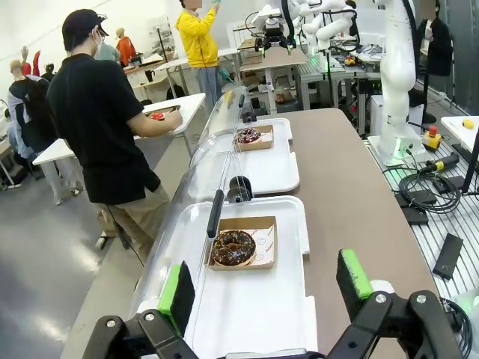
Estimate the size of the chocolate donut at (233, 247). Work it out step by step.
Physical size: about 9.0 cm
Opposite edges: (212, 247), (255, 247)
Apparent size = 255 - 212 = 43 px
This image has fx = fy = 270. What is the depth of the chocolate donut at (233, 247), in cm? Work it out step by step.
Distance from the camera = focal length * physical size / apparent size = 270 * 9.0 / 43 = 56.5 cm
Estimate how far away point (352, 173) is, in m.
0.767
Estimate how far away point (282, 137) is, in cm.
98.6
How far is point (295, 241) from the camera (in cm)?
56.9
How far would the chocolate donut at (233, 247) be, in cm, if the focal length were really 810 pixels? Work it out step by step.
Distance from the camera = focal length * physical size / apparent size = 810 * 9.0 / 43 = 169.5 cm
